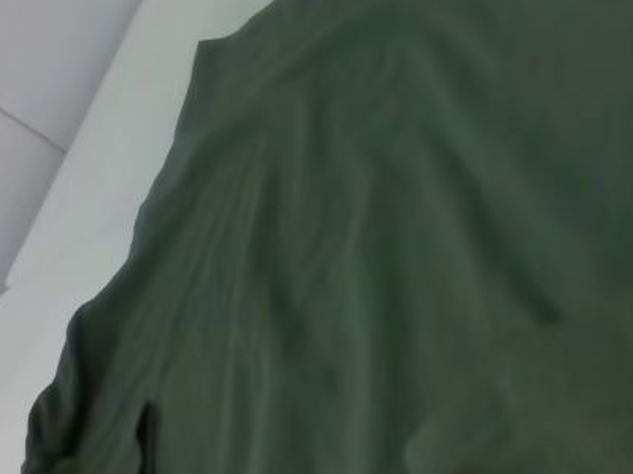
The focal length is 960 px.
How far away from the viewer does the point at x=132, y=294 sit?
A) 64.8 cm
B) 114.4 cm
A) 64.8 cm
Depth reading at the point at x=76, y=416?
A) 60.0 cm
B) 121.7 cm
A) 60.0 cm
Find the depth of the point at x=316, y=295.
A) 76.7 cm
B) 44.8 cm
C) 131.2 cm
D) 26.2 cm
B) 44.8 cm
Estimate the camera's range to the point at x=230, y=57.
A) 76.3 cm
B) 264.5 cm
C) 142.1 cm
A) 76.3 cm
Is the point at x=37, y=301 more in the foreground than the point at x=26, y=121?
A) No
B) Yes
B) Yes
Please compute the straight-line distance between the point at x=76, y=416 and the point at x=316, y=295.
A) 39.3 cm
B) 13.1 cm
C) 22.7 cm
C) 22.7 cm
What's the range from the camera to the point at x=395, y=408?
A) 51.1 cm
B) 35.1 cm
B) 35.1 cm
